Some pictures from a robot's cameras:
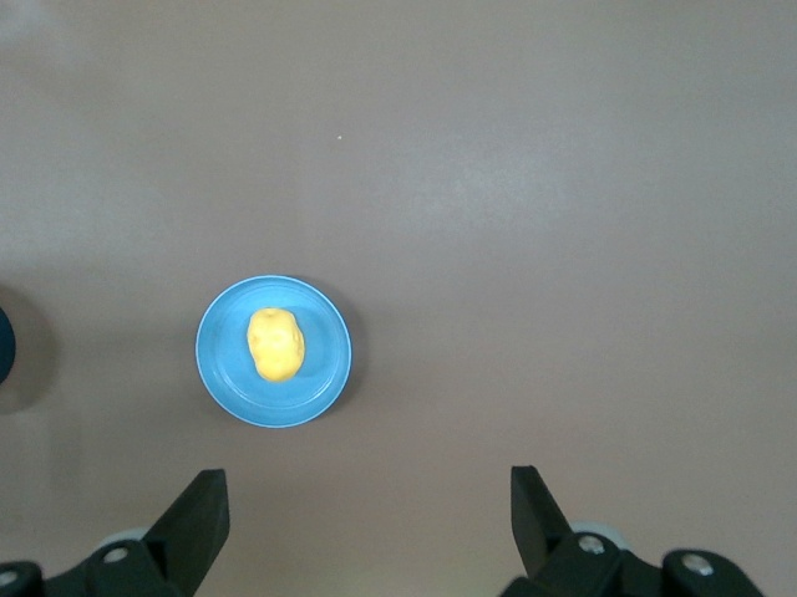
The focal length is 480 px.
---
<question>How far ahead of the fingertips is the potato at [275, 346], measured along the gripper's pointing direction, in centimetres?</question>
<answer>41.7 centimetres</answer>
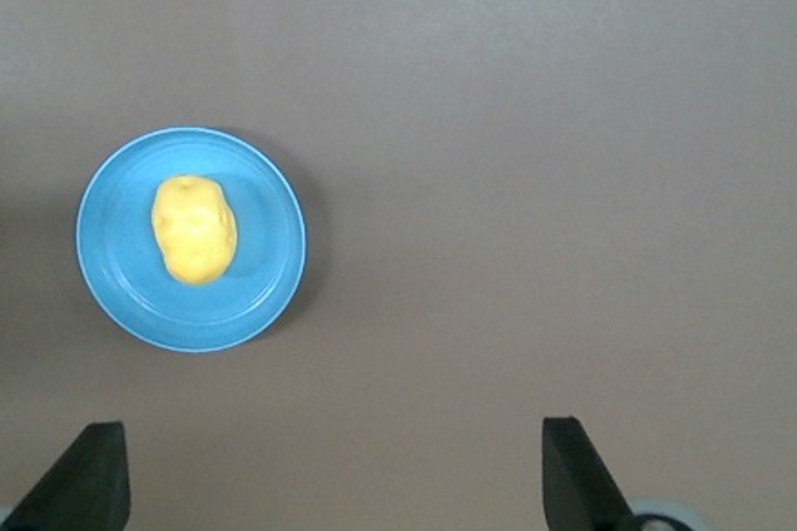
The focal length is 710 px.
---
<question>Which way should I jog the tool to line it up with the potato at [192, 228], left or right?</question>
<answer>Left</answer>
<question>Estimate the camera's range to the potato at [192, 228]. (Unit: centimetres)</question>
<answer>57.7 centimetres</answer>
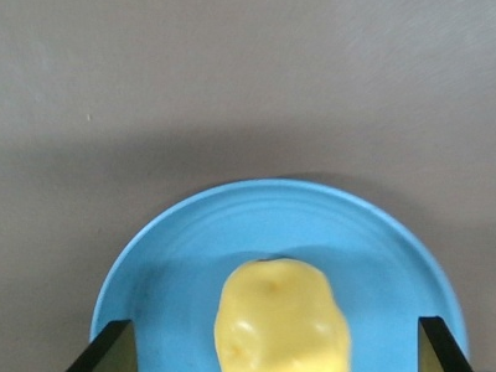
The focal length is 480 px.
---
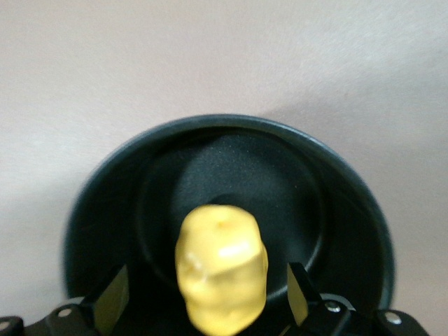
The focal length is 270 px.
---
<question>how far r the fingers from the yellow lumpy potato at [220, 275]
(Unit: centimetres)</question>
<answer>1.2 centimetres</answer>
